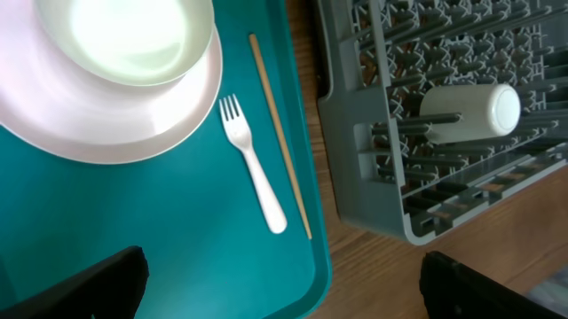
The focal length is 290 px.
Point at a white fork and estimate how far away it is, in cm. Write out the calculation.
Pixel: (237, 129)
Endpoints: (224, 97), (279, 233)
Size in pixels = sqrt((279 - 224)^2 + (233 - 97)^2) = 147 px
True size: about 15.9 cm
Depth = focal length * true size / size in pixels = 290 * 15.9 / 147 = 31.4 cm
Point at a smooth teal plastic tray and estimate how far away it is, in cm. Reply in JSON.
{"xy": [170, 204], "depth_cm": 28.0}
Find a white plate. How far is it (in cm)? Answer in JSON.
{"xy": [95, 120], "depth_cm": 24.6}
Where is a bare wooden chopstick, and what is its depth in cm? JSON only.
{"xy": [255, 45], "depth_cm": 30.1}
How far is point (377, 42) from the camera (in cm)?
25.1
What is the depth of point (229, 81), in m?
0.30
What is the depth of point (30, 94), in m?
0.23
